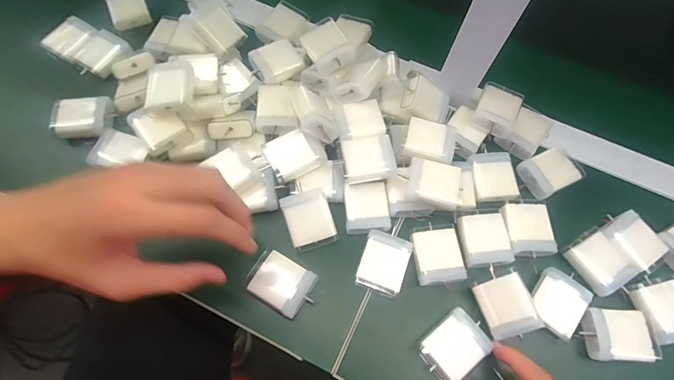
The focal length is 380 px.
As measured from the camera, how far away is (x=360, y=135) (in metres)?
0.363

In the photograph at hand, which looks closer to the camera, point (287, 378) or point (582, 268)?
point (582, 268)

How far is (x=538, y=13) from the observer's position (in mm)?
1059

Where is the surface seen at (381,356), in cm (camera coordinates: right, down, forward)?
(3.9, 14.4, 32.5)

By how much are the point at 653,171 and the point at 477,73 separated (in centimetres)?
23.2

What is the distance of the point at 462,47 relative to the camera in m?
0.355

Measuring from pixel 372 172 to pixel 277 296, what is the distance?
13.8 cm

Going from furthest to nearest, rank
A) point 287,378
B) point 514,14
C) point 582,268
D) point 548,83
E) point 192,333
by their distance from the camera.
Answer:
1. point 548,83
2. point 287,378
3. point 192,333
4. point 582,268
5. point 514,14

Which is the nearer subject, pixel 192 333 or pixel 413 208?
pixel 413 208

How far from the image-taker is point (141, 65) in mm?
392

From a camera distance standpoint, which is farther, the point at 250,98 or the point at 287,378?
the point at 287,378

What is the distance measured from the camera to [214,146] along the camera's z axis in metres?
0.374

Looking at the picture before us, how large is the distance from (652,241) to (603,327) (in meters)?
0.102

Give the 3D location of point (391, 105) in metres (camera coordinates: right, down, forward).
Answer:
(0.057, -0.089, 0.397)

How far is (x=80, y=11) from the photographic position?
2.924ft

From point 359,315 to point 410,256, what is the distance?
0.069m

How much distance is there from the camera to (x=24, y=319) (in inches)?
37.10

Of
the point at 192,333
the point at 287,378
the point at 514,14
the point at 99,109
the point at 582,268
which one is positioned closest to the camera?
the point at 514,14

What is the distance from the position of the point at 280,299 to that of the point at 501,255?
0.660 feet

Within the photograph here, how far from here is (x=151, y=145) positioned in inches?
13.97

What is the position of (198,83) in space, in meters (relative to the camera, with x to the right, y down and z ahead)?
(-0.138, -0.106, 0.373)

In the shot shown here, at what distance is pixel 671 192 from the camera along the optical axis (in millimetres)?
391

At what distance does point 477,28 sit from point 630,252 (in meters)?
0.247
